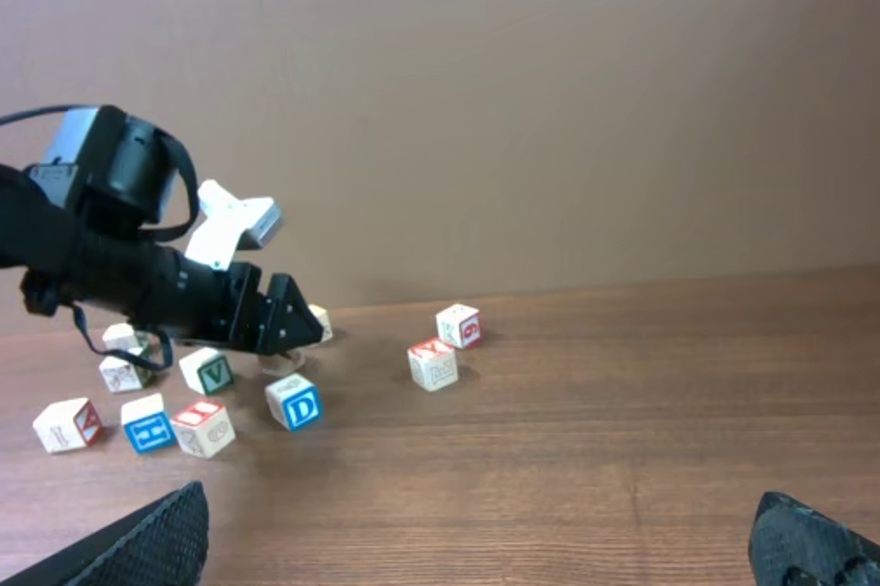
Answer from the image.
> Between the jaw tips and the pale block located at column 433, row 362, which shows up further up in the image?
The pale block located at column 433, row 362 is further up in the image.
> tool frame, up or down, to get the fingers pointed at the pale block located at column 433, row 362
Move down.
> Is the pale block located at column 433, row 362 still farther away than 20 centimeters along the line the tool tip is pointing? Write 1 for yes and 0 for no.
1
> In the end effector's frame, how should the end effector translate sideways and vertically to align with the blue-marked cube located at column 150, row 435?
Shift 25.7 centimeters left and 19.6 centimeters down.
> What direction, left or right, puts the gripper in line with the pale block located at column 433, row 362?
Left.
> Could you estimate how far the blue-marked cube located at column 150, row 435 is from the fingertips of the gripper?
My estimate: 42.8 centimeters.
